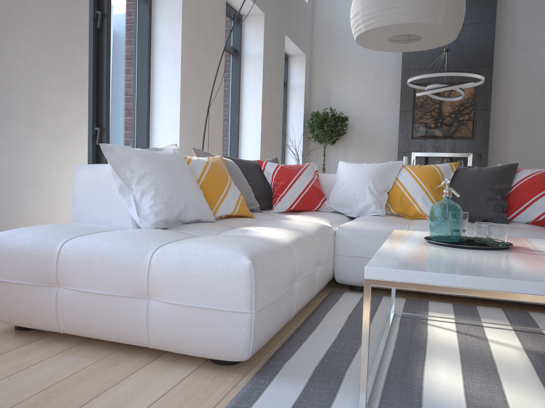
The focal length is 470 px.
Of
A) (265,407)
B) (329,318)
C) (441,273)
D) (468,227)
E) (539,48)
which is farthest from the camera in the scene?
(539,48)

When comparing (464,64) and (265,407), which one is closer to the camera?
(265,407)

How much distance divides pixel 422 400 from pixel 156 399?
2.68 ft

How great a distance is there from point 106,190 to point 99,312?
777 mm

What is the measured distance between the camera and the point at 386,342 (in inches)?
77.5

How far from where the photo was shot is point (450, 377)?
1.64 metres

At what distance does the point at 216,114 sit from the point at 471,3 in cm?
538

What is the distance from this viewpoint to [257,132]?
6.82 meters

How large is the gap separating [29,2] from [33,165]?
994 millimetres

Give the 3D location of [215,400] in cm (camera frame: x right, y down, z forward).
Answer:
(-17, 60, 145)

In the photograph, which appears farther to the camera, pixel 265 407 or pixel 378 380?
pixel 378 380

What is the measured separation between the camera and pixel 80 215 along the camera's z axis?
2424 mm

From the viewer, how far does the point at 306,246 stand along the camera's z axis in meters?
2.22

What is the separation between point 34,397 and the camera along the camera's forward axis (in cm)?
143

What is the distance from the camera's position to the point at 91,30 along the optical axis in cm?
402

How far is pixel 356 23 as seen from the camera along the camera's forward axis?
2496mm

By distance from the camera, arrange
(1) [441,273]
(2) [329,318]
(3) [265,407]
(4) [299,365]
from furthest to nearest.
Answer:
1. (2) [329,318]
2. (4) [299,365]
3. (3) [265,407]
4. (1) [441,273]

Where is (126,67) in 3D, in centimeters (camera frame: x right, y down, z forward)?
(-141, -132, 455)

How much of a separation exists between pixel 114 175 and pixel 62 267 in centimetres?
60

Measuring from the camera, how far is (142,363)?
1.71m

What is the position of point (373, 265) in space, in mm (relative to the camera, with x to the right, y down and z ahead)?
(292, 177, 1358)

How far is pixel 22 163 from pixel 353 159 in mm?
7001

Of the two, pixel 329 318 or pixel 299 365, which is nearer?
pixel 299 365
